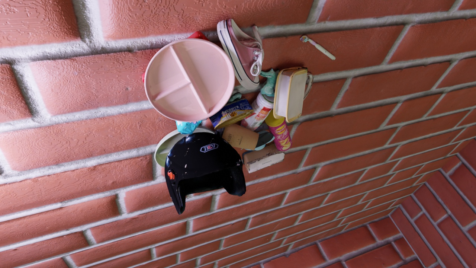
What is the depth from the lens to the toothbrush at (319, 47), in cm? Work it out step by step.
Opposite edges: (300, 36), (335, 58)
Actual span across the view ~ 12.7 cm
Apparent span = sqrt((335 - 300)**2 + (58 - 36)**2) = 41 px
Focal length ~ 340 px
Distance = focal length * actual span / apparent span = 340 * 12.7 / 41 = 105.3 cm
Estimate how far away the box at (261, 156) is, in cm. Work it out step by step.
Opposite edges: (245, 166), (283, 152)
Actual span across the view ~ 17.0 cm
Apparent span = sqrt((283 - 245)**2 + (166 - 152)**2) = 40 px
Distance = focal length * actual span / apparent span = 340 * 17.0 / 40 = 144.5 cm
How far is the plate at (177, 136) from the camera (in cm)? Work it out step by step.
Opposite edges: (156, 163), (207, 128)
Actual span across the view ~ 21.3 cm
Apparent span = sqrt((207 - 156)**2 + (163 - 128)**2) = 62 px
Distance = focal length * actual span / apparent span = 340 * 21.3 / 62 = 116.8 cm
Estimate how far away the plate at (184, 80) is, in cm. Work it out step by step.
Opposite edges: (144, 79), (235, 79)
Actual span across the view ~ 23.1 cm
Apparent span = 235 - 144 = 91 px
Distance = focal length * actual span / apparent span = 340 * 23.1 / 91 = 86.3 cm
